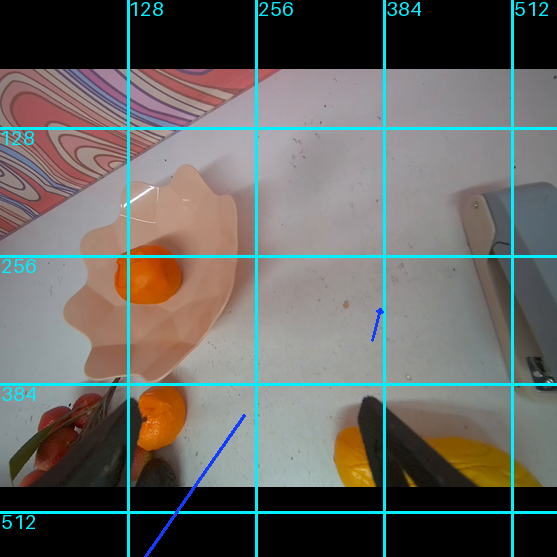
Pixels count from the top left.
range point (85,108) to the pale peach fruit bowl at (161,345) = 43.2 centimetres.
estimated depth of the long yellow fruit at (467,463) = 16.9 centimetres.
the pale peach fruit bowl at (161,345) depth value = 26.3 centimetres.
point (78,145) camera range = 41.9 centimetres.
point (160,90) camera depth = 39.1 centimetres.
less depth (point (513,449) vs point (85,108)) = Point (513,449).
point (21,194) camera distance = 46.2 centimetres.
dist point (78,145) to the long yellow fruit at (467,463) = 68.3 centimetres.
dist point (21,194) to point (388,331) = 76.4 centimetres.
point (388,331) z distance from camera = 23.7 centimetres.
